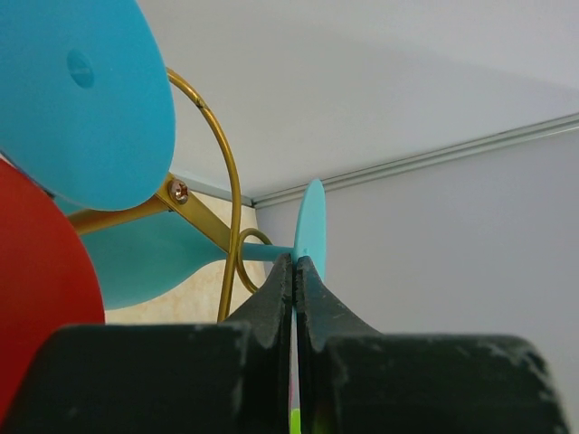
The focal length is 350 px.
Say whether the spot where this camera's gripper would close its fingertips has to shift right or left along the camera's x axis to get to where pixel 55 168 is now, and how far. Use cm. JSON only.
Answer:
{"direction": "left", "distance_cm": 6.4}

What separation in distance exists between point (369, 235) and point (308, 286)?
2.779ft

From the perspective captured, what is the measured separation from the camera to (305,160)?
2.582ft

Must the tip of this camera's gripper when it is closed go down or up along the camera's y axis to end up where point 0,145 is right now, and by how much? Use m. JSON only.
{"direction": "up", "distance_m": 0.036}

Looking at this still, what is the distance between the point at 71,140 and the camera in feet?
0.31

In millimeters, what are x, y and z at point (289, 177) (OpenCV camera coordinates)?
(-10, -101, 892)

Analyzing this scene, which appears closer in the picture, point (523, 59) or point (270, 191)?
point (523, 59)

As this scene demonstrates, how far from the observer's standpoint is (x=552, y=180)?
31.57 inches

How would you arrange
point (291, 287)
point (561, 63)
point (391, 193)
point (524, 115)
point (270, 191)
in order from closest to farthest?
point (291, 287) < point (561, 63) < point (524, 115) < point (391, 193) < point (270, 191)

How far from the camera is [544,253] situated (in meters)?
0.79

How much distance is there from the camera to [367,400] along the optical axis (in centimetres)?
3.0

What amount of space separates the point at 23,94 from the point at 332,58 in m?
0.40

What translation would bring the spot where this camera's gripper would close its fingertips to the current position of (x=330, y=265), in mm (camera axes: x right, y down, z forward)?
(98, 110, 806)

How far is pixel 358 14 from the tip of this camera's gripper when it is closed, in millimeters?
326

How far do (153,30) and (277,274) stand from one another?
321 millimetres

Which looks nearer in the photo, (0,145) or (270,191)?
(0,145)

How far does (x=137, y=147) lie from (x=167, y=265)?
7.7cm

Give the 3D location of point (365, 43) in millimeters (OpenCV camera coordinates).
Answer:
(85, -207, 418)

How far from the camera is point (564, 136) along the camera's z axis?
80.6cm

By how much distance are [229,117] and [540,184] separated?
0.73 metres

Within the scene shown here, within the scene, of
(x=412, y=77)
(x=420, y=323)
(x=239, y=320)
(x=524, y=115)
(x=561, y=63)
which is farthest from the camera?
(x=420, y=323)

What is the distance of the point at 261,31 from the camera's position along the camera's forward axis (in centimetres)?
36.5

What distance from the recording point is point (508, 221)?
2.699 feet

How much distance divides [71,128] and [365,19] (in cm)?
36.5

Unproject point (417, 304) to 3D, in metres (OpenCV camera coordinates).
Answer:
(0.306, 0.215, 0.873)

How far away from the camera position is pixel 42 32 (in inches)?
3.42

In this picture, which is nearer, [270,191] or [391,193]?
[391,193]
